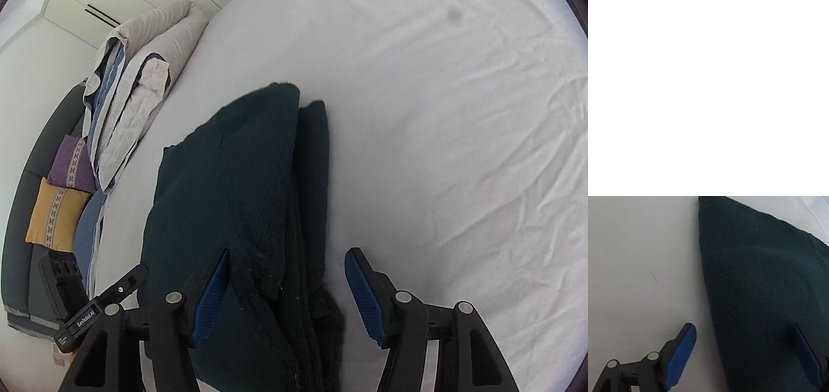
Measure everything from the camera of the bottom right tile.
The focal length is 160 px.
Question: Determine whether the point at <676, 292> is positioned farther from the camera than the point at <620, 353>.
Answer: Yes.

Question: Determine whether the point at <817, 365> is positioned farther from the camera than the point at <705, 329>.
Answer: No.

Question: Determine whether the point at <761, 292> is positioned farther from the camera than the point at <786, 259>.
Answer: No.

